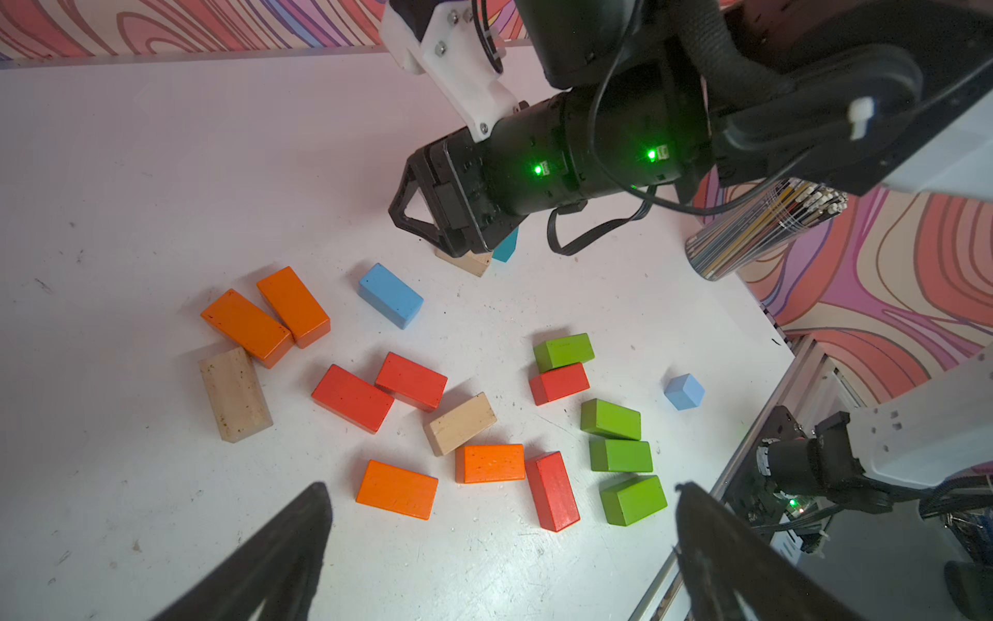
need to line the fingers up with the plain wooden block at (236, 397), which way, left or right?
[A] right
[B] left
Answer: B
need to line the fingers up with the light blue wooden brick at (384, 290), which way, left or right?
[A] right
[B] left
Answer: B
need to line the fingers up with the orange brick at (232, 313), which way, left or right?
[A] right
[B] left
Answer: B
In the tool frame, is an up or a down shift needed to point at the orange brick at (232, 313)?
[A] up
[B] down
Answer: B
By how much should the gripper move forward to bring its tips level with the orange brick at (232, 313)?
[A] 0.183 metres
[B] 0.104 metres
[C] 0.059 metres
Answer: A
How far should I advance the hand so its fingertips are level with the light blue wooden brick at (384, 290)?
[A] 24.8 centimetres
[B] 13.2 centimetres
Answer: A
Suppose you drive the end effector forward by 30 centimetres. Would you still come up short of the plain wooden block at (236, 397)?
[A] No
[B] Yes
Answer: A
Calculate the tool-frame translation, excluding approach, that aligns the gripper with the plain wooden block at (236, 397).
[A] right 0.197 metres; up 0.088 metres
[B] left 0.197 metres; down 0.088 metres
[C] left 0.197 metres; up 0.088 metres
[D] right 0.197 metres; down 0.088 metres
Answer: B
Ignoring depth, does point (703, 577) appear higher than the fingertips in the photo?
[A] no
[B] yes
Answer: A
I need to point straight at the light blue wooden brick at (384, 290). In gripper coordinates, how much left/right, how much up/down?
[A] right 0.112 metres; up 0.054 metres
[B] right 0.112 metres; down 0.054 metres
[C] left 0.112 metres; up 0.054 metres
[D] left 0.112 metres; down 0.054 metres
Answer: D
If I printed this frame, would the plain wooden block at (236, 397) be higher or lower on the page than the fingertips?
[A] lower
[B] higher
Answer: B
